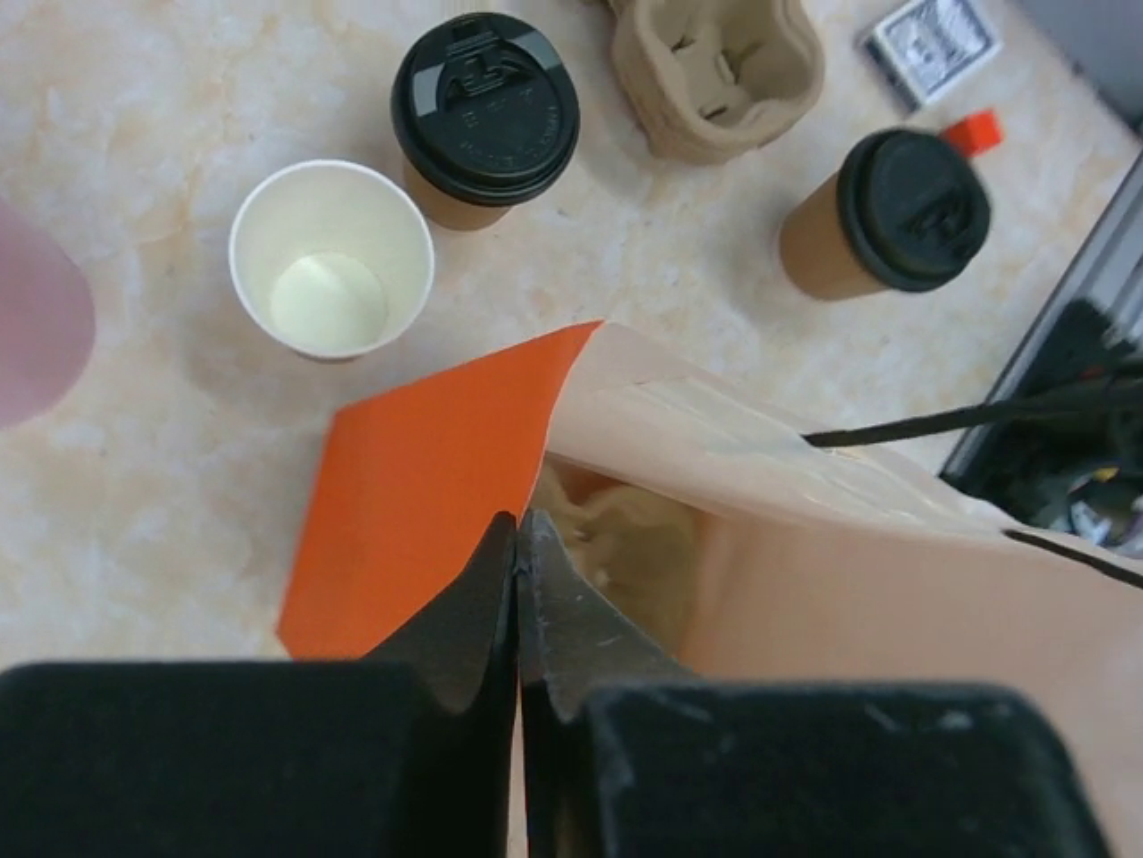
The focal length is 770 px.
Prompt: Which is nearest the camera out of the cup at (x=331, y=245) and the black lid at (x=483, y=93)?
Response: The black lid

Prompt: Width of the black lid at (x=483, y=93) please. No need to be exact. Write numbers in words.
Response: Nine centimetres

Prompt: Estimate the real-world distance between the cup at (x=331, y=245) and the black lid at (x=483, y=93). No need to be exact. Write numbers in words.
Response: Twelve centimetres

